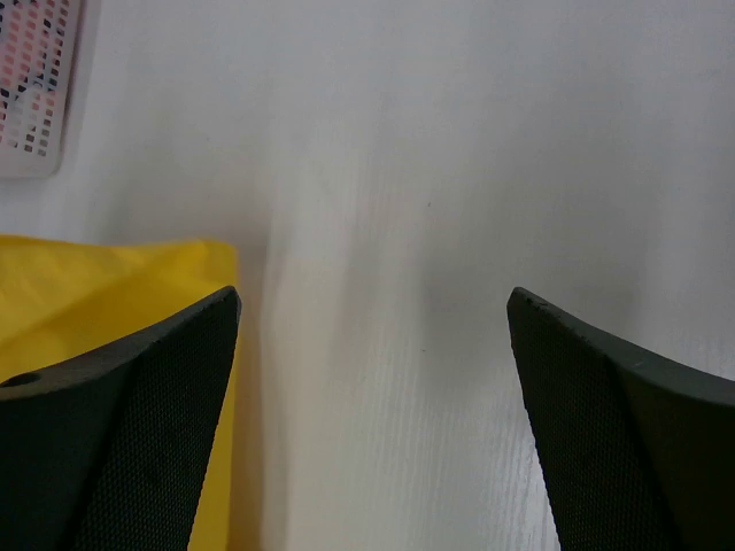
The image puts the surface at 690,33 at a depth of 21.0 cm.
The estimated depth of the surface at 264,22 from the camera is 37.1 cm.
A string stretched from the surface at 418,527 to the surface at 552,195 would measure 18.6 cm.
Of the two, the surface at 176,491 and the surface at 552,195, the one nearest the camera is the surface at 176,491.
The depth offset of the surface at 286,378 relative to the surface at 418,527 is 6.0 cm.
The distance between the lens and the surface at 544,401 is 11.6 cm.
